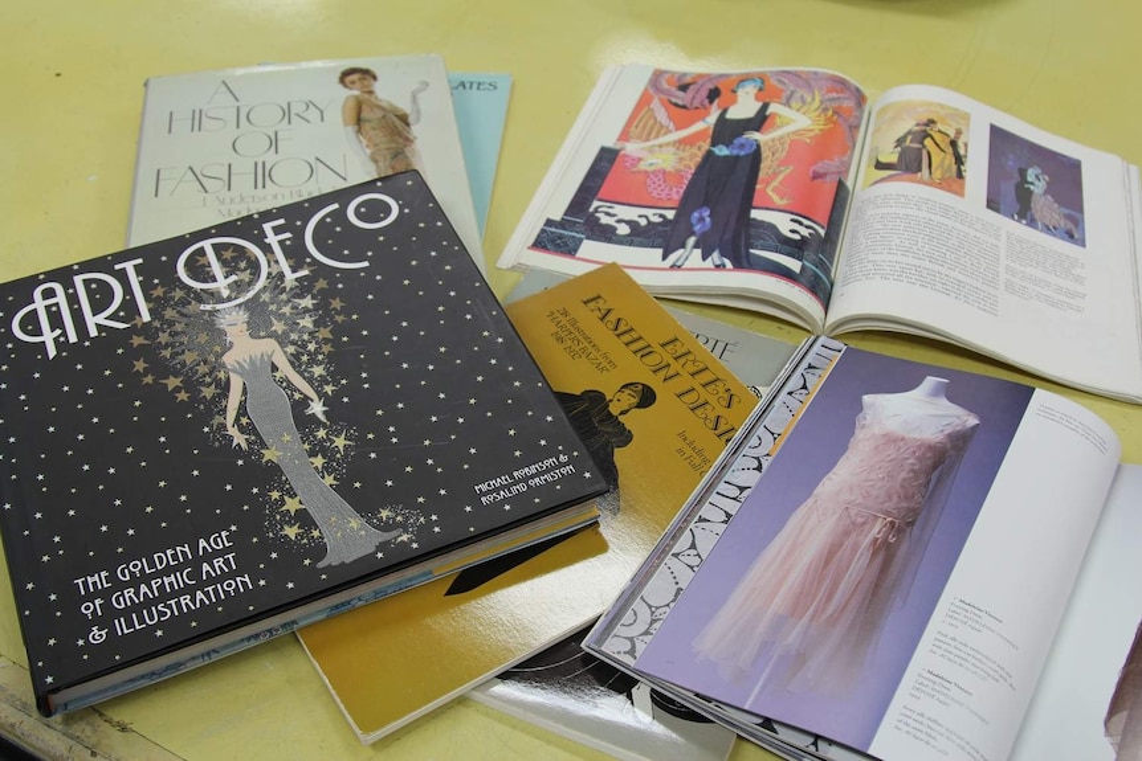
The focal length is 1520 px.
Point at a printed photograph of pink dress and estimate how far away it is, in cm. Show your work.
Location: (844, 545)
Opposite edges: (733, 704), (963, 375)
Size in the image = sqrt((963 - 733)^2 + (704 - 375)^2) = 401 px
True size: about 20.8 cm
Depth = focal length * true size / size in the image = 1520 * 20.8 / 401 = 78.8 cm
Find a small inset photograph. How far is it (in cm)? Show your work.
Location: (1035, 187)
Opposite edges: (991, 126), (1085, 246)
Size in the image = sqrt((1085 - 991)^2 + (246 - 126)^2) = 152 px
True size: about 10.2 cm
Depth = focal length * true size / size in the image = 1520 * 10.2 / 152 = 102.0 cm
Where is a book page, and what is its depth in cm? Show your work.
Location: (702, 187)
Opposite edges: (530, 205), (851, 168)
Size in the image = sqrt((851 - 530)^2 + (205 - 168)^2) = 323 px
True size: about 21.3 cm
Depth = focal length * true size / size in the image = 1520 * 21.3 / 323 = 100.2 cm
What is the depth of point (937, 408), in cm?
84.8
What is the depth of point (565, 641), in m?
0.78
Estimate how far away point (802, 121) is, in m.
1.04
